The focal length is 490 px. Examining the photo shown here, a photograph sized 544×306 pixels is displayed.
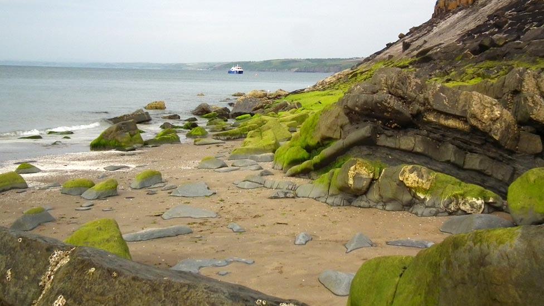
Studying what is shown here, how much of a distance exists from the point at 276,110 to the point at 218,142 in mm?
13213

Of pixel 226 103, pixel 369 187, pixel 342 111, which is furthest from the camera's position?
pixel 226 103

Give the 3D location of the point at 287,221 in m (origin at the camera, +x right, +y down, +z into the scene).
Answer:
(0.35, 1.54, 11.07)

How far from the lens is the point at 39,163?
20797 millimetres

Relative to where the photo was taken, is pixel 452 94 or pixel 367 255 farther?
pixel 452 94

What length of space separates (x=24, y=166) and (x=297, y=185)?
11.1m

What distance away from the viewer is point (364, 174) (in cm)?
1195

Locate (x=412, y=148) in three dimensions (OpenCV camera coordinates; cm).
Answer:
(374, -12, 1300)

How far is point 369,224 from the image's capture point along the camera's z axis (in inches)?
421

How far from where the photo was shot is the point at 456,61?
33.6 m

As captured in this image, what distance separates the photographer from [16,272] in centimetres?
386

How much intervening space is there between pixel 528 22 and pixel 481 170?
2746cm

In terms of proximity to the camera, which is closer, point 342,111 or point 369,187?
point 369,187

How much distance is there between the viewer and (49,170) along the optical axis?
62.3 feet

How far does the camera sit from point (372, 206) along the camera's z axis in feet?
38.7

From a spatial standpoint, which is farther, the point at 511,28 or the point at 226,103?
the point at 226,103

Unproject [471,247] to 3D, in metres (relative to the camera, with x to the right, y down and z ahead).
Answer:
(1.35, 0.64, 3.31)

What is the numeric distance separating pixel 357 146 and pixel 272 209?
11.1ft

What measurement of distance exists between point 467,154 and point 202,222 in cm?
697

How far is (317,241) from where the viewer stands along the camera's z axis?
961 centimetres

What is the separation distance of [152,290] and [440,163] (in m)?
10.7

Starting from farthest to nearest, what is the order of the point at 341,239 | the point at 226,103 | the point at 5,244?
the point at 226,103 → the point at 341,239 → the point at 5,244

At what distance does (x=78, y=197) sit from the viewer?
14.2 m
